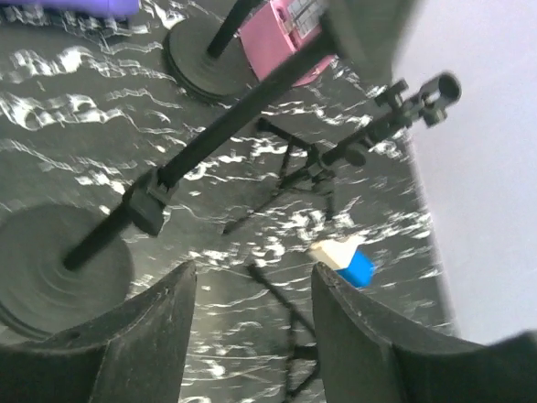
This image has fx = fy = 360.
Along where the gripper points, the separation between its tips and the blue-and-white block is 6.8 in.
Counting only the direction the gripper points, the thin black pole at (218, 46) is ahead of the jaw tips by 13.3 in.
